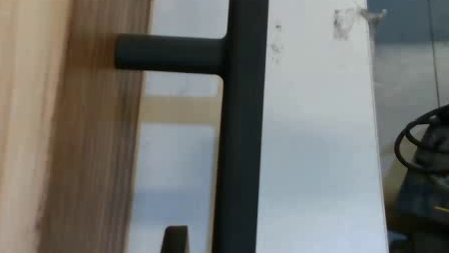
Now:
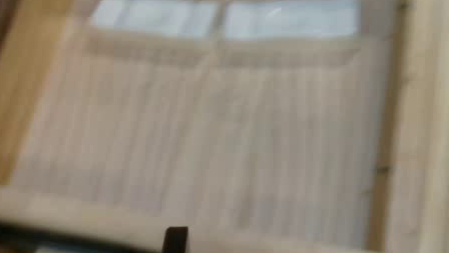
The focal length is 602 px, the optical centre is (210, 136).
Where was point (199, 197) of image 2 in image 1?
out of view
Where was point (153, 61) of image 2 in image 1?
out of view
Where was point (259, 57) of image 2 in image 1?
out of view
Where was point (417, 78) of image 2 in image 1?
out of view
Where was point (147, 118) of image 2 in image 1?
out of view
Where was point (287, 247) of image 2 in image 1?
out of view
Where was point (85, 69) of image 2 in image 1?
out of view
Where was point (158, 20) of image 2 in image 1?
out of view
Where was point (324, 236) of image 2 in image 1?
out of view
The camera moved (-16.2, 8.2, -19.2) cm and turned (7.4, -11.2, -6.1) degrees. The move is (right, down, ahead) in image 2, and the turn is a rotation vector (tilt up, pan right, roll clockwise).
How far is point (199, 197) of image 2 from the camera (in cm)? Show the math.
Same point in image 1: out of view, so can't triangulate
Depth by eye ≈ 46.0 cm
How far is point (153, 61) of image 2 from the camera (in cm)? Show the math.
Same point in image 1: out of view, so can't triangulate
Depth by eye ≈ 51.6 cm
